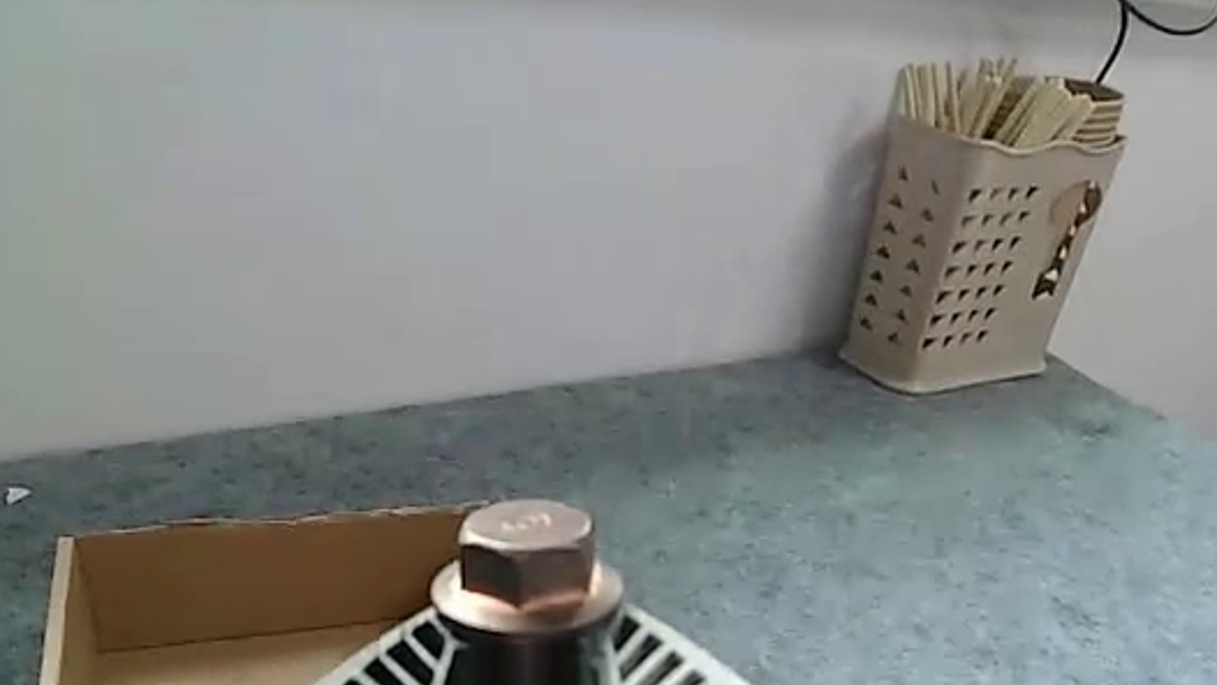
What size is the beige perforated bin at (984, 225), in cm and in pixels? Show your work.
Physical span ≈ 15.6 cm
Edges: (952, 387), (1005, 148)
Span in the image = √((1005 − 952)² + (387 − 148)²) = 245 px
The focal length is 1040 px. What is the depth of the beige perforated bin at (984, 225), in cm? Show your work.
Distance from the camera = focal length × physical span / span in the image = 1040 × 15.6 / 245 = 66.2 cm
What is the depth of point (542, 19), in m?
0.498
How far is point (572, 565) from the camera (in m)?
0.108
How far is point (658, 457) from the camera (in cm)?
55.1
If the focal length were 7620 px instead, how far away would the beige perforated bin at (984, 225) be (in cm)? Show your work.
Distance from the camera = focal length × physical span / span in the image = 7620 × 15.6 / 245 = 485.2 cm
